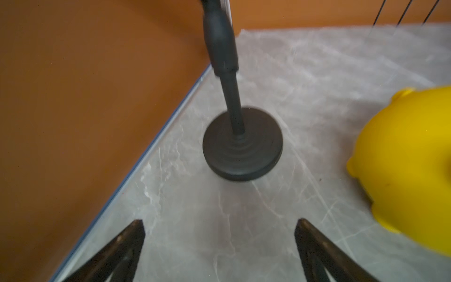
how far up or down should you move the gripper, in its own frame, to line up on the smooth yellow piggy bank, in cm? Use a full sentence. Relative to where the jaws point in the wrist view, the smooth yellow piggy bank is 2.9 cm up.
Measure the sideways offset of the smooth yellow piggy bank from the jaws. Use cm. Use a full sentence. The left/right displacement of the smooth yellow piggy bank relative to the tool tip is 11.9 cm to the right.
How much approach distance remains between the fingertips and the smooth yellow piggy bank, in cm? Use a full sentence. Counting only the direction the gripper points, the smooth yellow piggy bank is ahead of the jaw tips by 2.4 cm.
